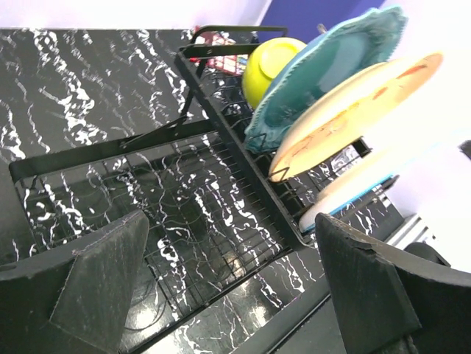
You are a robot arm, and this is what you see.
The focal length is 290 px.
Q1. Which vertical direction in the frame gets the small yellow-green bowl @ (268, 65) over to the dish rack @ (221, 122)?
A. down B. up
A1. A

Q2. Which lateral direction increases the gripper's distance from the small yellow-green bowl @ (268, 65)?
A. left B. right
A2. A

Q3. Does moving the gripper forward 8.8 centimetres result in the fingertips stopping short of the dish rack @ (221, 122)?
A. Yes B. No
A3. A

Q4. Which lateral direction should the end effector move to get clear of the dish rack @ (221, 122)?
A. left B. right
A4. B

